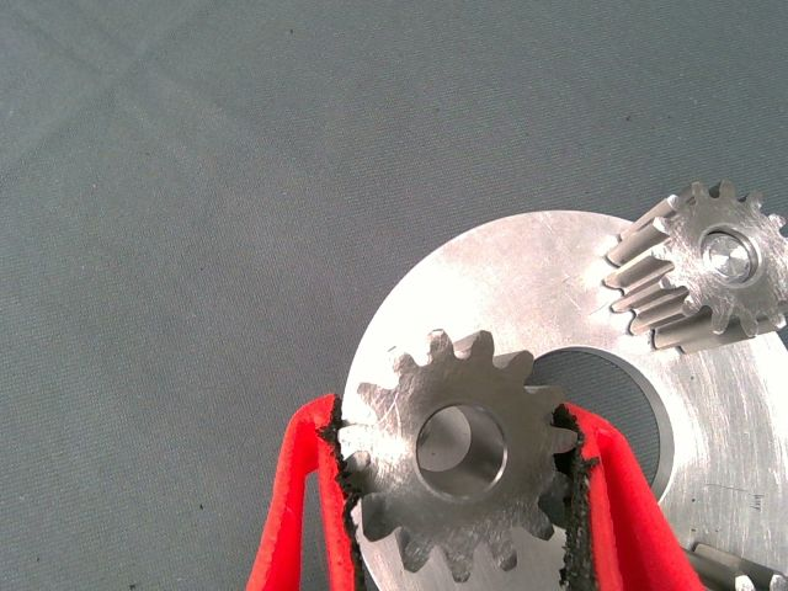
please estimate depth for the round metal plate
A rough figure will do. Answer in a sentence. The camera is separated from the round metal plate by 14 centimeters.
